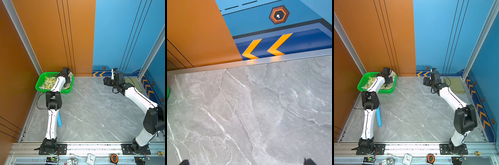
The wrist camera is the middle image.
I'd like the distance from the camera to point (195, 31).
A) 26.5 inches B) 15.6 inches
B)
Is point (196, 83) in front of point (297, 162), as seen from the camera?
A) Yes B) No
B)
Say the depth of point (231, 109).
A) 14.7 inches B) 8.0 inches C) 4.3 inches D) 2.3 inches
A)
